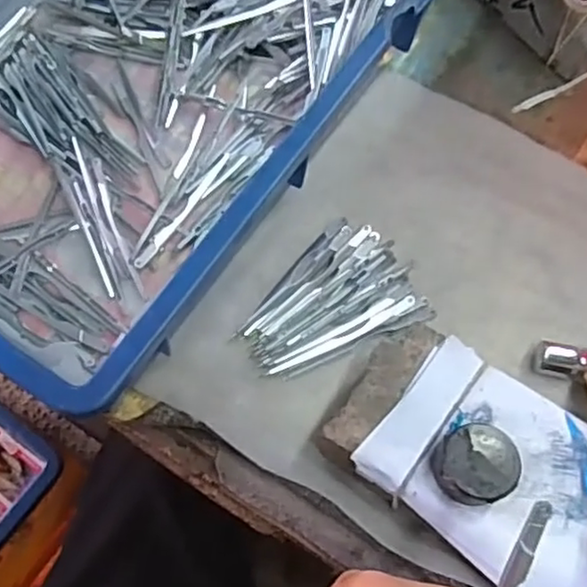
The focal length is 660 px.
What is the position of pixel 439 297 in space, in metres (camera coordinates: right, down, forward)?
(0.091, 0.003, 0.438)

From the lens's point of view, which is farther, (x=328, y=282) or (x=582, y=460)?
(x=328, y=282)

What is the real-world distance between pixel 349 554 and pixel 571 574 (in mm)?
112

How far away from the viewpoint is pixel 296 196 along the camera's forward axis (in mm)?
462

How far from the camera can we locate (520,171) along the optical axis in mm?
483

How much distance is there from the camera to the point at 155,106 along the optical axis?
473 mm

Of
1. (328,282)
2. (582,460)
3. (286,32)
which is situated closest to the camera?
(582,460)

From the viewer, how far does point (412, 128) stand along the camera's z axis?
0.487 metres

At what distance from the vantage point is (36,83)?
465 mm

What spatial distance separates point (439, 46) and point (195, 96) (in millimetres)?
192

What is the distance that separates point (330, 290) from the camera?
16.65 inches

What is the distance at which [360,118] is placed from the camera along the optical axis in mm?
493

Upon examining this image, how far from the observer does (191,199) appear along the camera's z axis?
1.437 feet

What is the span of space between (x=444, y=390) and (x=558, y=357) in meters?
0.085

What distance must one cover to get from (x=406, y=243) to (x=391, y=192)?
0.128ft

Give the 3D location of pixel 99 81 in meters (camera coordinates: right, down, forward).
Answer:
(-0.143, -0.153, 0.477)

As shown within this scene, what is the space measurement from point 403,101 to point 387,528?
29.8 cm

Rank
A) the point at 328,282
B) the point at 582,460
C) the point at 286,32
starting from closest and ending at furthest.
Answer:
1. the point at 582,460
2. the point at 328,282
3. the point at 286,32

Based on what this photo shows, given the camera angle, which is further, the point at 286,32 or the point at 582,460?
the point at 286,32

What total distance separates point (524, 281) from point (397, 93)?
0.163 m

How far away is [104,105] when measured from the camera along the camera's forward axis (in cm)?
46.7

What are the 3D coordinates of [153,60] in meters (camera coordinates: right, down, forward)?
(-0.105, -0.172, 0.491)
